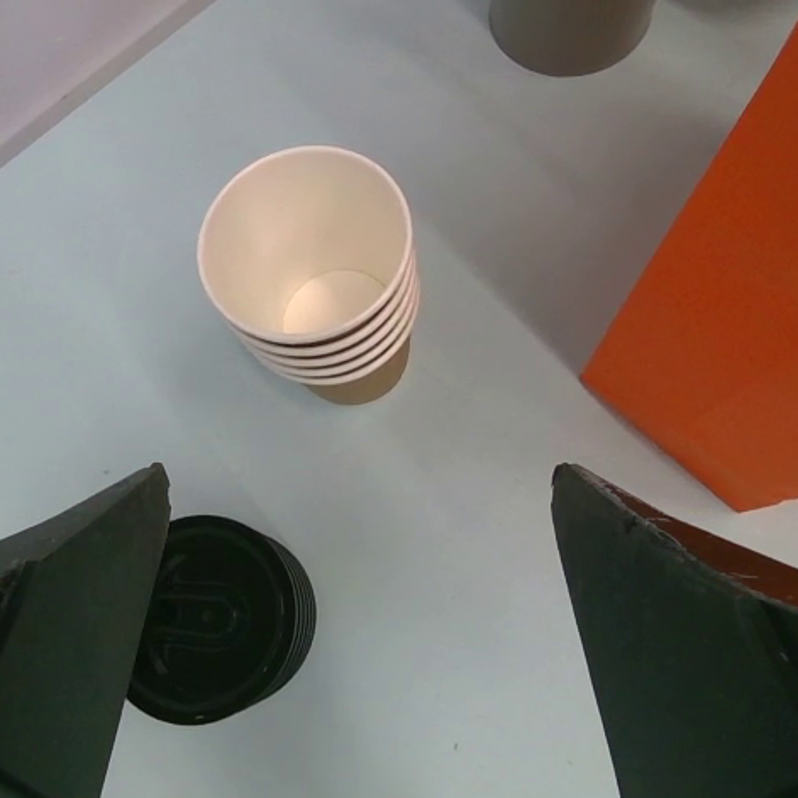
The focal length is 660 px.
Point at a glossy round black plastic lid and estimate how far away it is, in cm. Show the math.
Location: (229, 626)
Opposite edges: (205, 722), (254, 530)
Span in pixels = √((254 − 205)² + (722 − 530)²) = 198 px
Actual span ≈ 8.3 cm
Depth = focal length × actual span ÷ span in pixels = 660 × 8.3 ÷ 198 = 27.7 cm
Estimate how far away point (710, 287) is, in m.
0.225
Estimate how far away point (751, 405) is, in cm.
25.8
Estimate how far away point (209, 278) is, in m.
0.268
